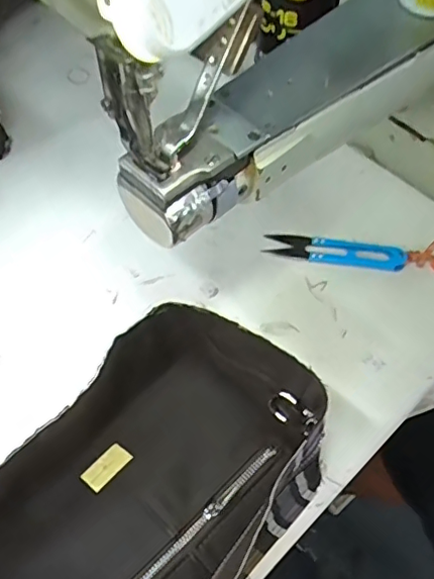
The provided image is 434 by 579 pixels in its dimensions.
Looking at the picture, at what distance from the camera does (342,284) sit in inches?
16.16

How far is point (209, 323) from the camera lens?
1.069 ft

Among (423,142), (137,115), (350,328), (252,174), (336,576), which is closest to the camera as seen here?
(137,115)

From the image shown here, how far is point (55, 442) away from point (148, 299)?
0.12 meters

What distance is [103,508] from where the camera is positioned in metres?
0.32

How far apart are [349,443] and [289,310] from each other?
101 millimetres

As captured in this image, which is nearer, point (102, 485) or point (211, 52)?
point (211, 52)

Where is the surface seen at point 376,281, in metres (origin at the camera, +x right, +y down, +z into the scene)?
(0.115, -0.006, 0.414)

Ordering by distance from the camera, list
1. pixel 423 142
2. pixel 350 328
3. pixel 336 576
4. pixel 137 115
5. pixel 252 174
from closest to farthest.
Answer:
pixel 137 115 → pixel 252 174 → pixel 350 328 → pixel 423 142 → pixel 336 576

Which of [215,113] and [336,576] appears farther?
[336,576]

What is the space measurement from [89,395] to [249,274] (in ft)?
0.48

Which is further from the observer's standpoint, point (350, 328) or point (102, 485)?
point (350, 328)

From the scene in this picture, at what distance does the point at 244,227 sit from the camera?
444 mm

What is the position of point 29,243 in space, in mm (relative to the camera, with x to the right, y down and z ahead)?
(-139, -34, 444)

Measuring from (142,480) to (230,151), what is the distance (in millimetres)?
187

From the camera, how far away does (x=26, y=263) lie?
1.423 feet

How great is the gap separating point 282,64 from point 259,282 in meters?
0.15

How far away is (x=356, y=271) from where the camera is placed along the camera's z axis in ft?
1.36

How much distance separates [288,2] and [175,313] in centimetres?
32.2

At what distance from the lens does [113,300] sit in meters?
0.41

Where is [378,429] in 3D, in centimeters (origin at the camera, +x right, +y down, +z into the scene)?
(10.2, 8.8, 35.4)

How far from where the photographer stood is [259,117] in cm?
30.8

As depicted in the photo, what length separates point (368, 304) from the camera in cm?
39.9
